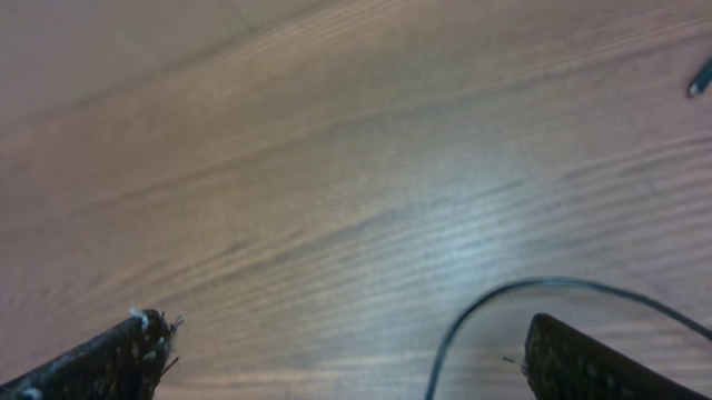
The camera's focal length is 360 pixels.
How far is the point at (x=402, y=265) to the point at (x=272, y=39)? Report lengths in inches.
11.9 in
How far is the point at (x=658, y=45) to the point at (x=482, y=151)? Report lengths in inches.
6.3 in
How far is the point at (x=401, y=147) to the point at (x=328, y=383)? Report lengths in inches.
8.5 in
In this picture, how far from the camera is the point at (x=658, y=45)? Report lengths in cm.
29.0 cm
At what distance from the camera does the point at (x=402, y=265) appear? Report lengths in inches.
12.1 in
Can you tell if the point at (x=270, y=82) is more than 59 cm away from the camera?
no
